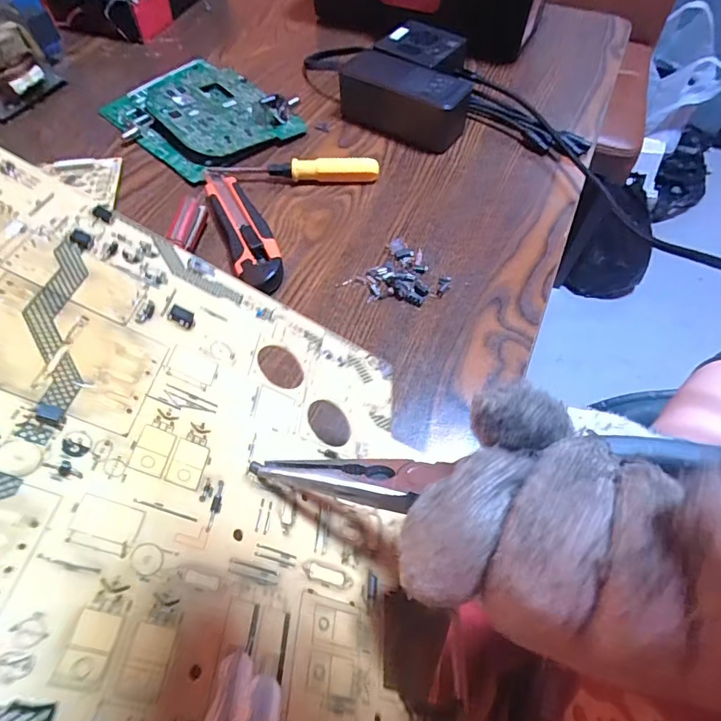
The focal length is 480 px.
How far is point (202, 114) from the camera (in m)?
0.503
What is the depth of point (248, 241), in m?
0.415
